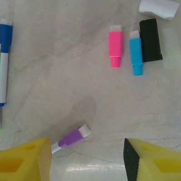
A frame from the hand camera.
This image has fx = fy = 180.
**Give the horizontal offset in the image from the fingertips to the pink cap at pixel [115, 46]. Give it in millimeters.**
Right: 27mm.

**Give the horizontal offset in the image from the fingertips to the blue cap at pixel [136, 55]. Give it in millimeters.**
Right: 45mm.

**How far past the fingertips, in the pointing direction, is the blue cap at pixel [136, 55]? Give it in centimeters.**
~9.0cm.

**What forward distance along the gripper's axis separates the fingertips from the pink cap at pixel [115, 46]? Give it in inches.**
~4.0in.

